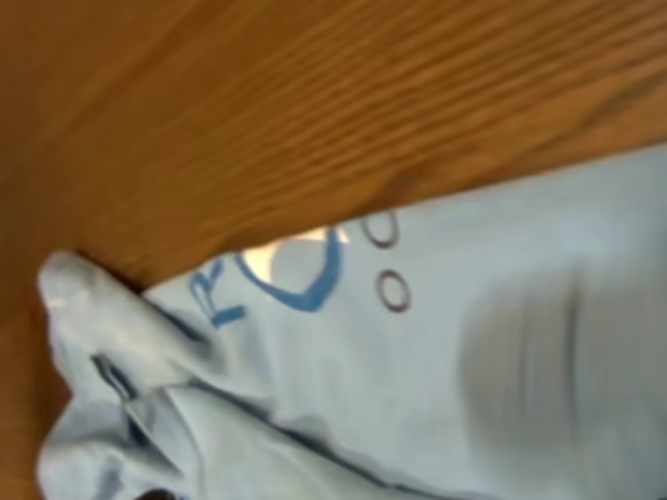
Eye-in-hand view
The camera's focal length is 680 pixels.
At what distance from the camera does the surface at <384, 448> appear? No need to be exact.
22 cm

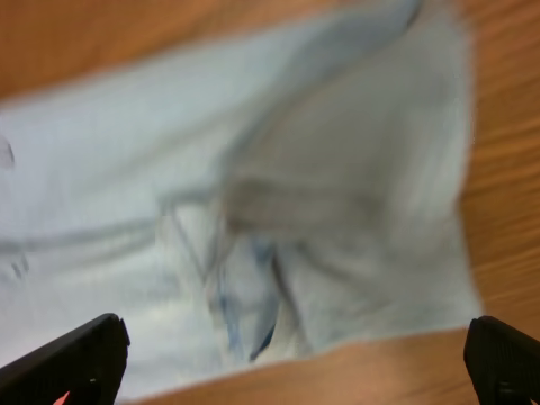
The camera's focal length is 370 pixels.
At what distance from the camera does the surface at <330, 356> appear? No need to be exact.
25 cm

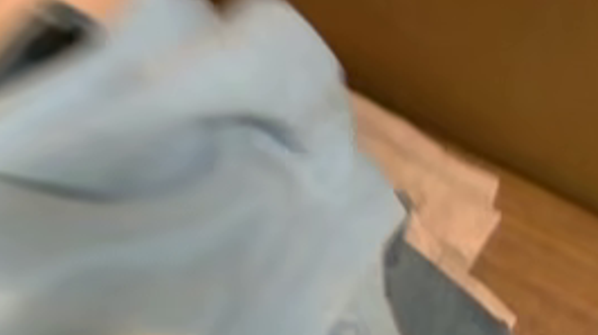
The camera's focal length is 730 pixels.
At what distance from the camera does the surface at <488, 102> appear? No need to be exact.
34 cm

